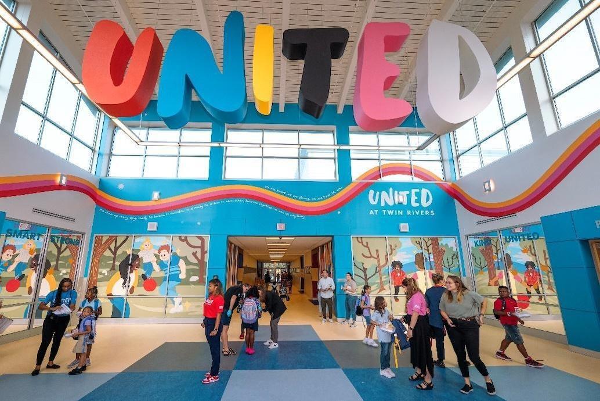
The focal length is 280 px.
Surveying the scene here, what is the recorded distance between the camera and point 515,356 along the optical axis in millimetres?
5125

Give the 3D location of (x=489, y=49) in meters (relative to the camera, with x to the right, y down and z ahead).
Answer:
(5.84, -4.64, 8.49)

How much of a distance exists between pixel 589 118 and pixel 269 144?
6818 mm

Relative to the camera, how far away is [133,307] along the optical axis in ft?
27.7

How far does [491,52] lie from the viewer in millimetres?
8430

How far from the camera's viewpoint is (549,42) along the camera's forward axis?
360 cm

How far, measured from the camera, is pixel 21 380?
4.05 meters

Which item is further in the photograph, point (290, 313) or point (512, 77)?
point (290, 313)

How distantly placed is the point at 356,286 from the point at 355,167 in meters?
4.21

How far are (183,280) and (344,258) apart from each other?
205 inches

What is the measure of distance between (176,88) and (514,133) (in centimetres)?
878

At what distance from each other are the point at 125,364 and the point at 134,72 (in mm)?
4732

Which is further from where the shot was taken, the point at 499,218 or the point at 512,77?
the point at 499,218

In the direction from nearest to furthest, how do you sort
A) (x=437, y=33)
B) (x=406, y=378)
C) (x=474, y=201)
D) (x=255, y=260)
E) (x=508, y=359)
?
(x=437, y=33)
(x=406, y=378)
(x=508, y=359)
(x=474, y=201)
(x=255, y=260)

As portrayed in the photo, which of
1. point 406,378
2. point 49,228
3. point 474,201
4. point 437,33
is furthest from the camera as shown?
point 474,201

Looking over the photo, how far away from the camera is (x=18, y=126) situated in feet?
21.3

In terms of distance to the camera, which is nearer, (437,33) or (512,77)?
(437,33)

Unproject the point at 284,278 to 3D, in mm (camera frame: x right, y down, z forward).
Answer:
(-1351, 6807, 24219)

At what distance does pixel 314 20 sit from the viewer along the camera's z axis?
7410mm

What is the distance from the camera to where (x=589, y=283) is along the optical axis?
5.32m

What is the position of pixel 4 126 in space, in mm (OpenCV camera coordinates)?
(-6332, -1584, 5902)

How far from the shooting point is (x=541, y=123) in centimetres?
671

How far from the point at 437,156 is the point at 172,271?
33.9 feet
